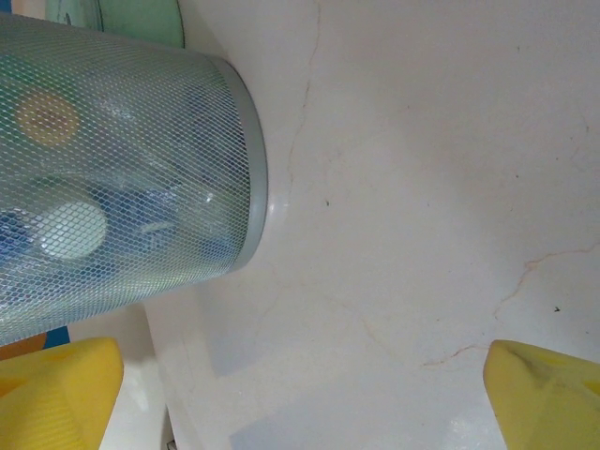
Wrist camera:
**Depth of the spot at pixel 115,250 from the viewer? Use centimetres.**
Approximately 23.9 centimetres.

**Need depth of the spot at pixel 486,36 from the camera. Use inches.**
Approximately 5.9 inches.

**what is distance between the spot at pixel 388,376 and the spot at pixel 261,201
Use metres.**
Approximately 0.156 metres.

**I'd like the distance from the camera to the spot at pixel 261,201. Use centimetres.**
Approximately 29.4 centimetres.

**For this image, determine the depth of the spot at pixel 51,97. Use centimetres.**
Approximately 20.7 centimetres.

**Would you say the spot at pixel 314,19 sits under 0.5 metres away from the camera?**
Yes.

